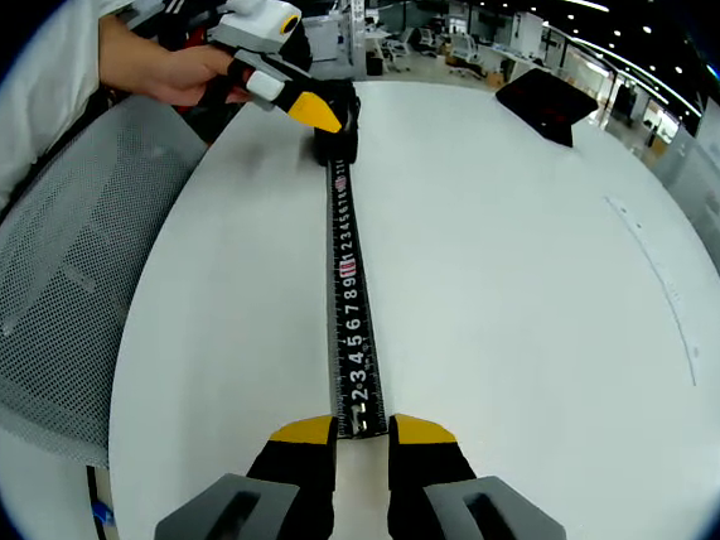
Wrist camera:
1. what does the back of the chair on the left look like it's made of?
grey mesh
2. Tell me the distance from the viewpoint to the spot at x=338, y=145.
242 millimeters.
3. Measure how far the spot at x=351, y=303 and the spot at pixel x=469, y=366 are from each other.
82 millimeters.
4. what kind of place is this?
an open office
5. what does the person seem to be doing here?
measuring with a gripper and tape
